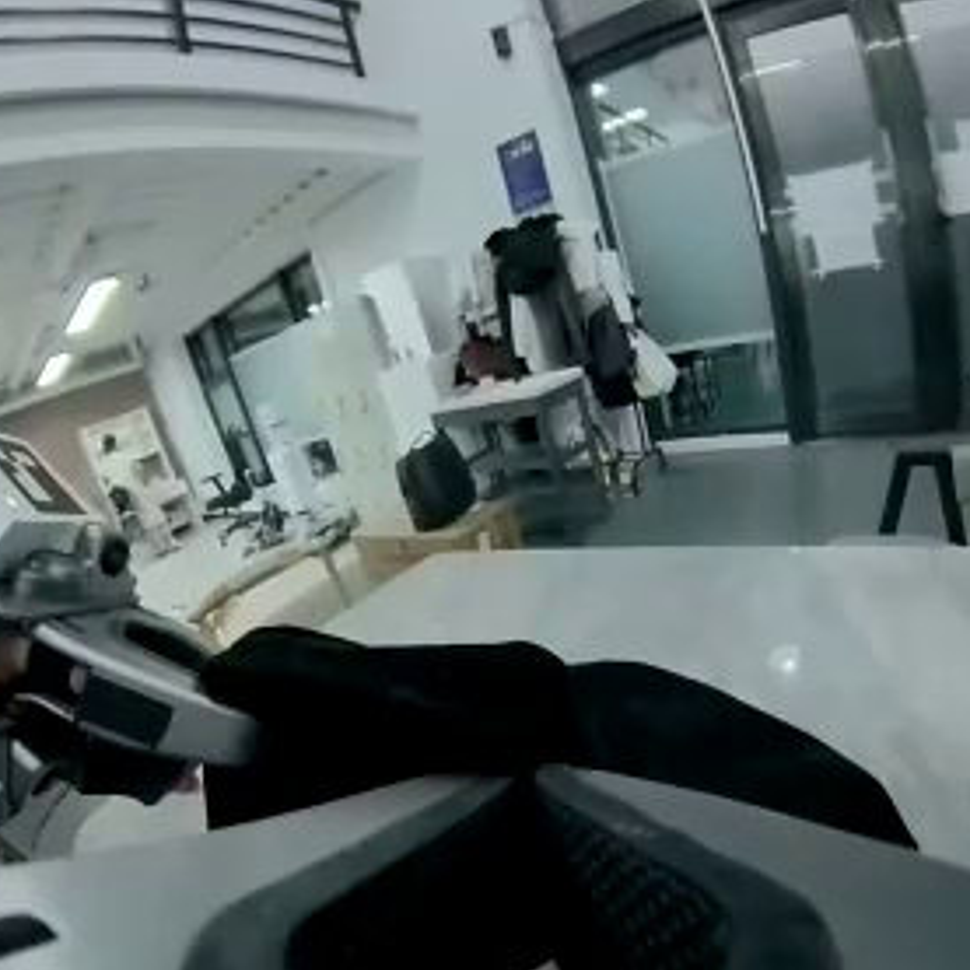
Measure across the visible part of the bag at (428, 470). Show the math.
True size ≈ 38.7 cm
Endpoints: (414, 441), (453, 519)
Size in pixels = √((453 - 414)² + (519 - 441)²) = 87 px
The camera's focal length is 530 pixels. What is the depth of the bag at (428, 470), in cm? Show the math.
Depth = focal length · true size / size in pixels = 530 · 38.7 / 87 = 235.8 cm
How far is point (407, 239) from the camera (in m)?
3.351
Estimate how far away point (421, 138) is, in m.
2.962
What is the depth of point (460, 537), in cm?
223.7
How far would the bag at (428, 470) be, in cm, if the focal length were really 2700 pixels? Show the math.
Depth = focal length · true size / size in pixels = 2700 · 38.7 / 87 = 1201.0 cm
